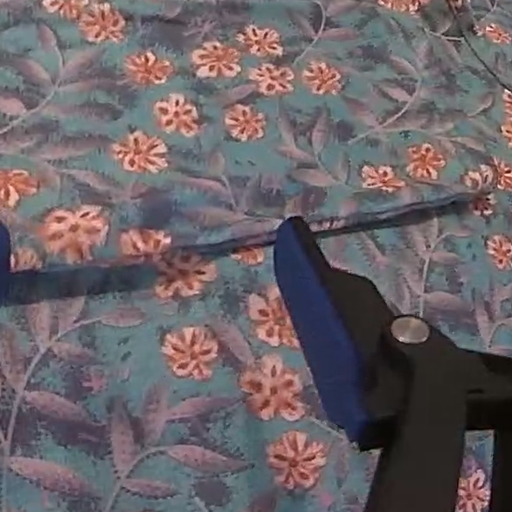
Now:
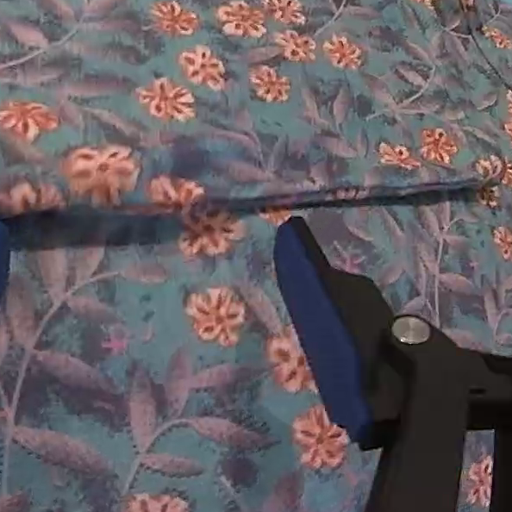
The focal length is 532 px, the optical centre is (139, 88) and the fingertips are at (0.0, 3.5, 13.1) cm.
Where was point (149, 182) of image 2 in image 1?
[118, 236]
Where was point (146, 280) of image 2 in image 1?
[123, 324]
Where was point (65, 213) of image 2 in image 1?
[44, 271]
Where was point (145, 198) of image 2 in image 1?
[116, 252]
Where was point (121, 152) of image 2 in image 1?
[91, 212]
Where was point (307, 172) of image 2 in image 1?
[281, 208]
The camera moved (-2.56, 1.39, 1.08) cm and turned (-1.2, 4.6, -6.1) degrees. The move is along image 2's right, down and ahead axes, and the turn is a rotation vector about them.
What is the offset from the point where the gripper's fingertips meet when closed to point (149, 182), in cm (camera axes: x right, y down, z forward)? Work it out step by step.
Match in image 1: (118, 236)
Lens distortion: small
Corrected for the turn = (118, 236) rotated by (1.2, -4.6, 6.1) degrees = (60, 220)
Shift in x = 60 - 149 = -89 px
Pixels from centre = 60 - 139 = -79 px
Depth = (focal length * move right - pixels from centre * move ahead) / shift = (532 * (-2.56) - (-79) * 1.08) / (-89) = (-1361.92 - (-85.32)) / (-89) = -1276.6 / (-89) = 14.3 cm
Right of the camera = (x - centre x) * depth / focal length = (149 - 139) * 14.3 / 532 = 0.3 cm
Down from the camera = (y - centre y) * depth / focal length = (182 - 88) * 14.3 / 532 = 2.5 cm
From the fingertips = (right, down, depth) - fingertips = (0.3, 2.5, 14.3) - (0.0, 3.5, 13.1) = (0.3, -1.0, 1.2) cm
Between the fingers? maybe
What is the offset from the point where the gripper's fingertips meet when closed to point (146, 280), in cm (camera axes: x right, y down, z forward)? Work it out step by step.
Match in image 1: (123, 324)
Lens distortion: significant, but it mostly cancels in the depth
Corrected for the turn = (123, 324) rotated by (1.2, -4.6, 6.1) degrees = (56, 307)
Shift in x = 56 - 146 = -90 px
Pixels from centre = 56 - 139 = -83 px
Depth = (focal length * move right - pixels from centre * move ahead) / shift = (532 * (-2.56) - (-83) * 1.08) / (-90) = (-1361.92 - (-89.64)) / (-90) = -1272.28 / (-90) = 14.1 cm
Right of the camera: about 0.2 cm
Down from the camera: about 5.3 cm
From the fingertips = (right, down, depth) - fingertips = (0.2, 5.3, 14.1) - (0.0, 3.5, 13.1) = (0.2, 1.8, 1.0) cm
Between the fingers? no
